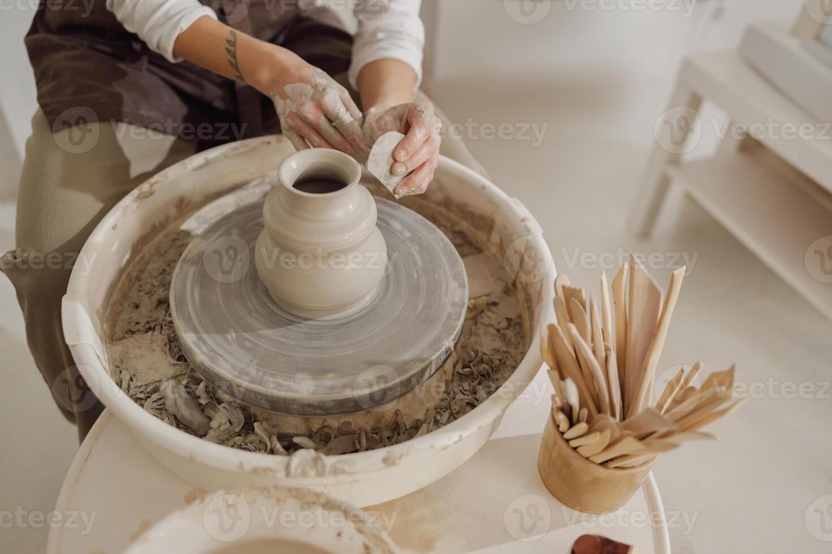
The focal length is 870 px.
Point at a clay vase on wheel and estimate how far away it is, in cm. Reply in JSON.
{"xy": [320, 237], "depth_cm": 81.5}
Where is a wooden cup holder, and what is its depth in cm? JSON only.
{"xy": [585, 476], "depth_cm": 77.6}
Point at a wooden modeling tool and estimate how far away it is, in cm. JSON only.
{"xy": [639, 325], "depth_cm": 79.5}
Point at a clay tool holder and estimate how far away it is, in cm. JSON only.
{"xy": [615, 394], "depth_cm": 76.3}
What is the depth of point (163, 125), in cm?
108.6
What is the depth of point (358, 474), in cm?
73.7
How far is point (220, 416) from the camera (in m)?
0.830
